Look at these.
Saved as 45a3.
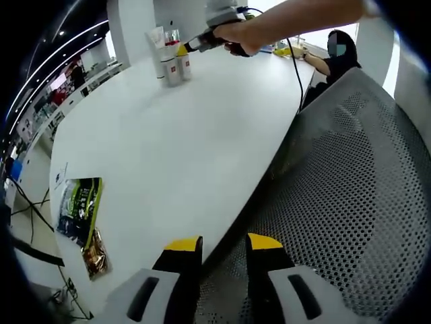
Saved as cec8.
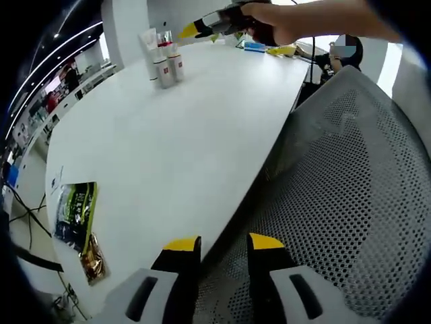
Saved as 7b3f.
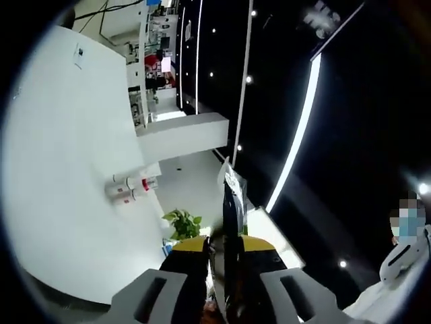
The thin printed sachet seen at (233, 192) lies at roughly 106 mm from the camera.
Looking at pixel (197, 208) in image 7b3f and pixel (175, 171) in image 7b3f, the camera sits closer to pixel (197, 208) in image 7b3f.
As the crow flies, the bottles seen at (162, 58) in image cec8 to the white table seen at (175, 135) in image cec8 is 235 mm.
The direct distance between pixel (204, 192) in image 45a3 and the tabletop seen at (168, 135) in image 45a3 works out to 116 mm.
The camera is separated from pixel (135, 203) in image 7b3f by 591 mm.
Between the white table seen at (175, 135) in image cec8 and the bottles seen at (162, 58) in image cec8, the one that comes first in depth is the white table.
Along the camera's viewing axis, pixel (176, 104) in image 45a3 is 260 mm out.
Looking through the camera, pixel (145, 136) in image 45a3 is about 211 mm away.
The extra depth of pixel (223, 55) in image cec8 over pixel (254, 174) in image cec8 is 378 mm.
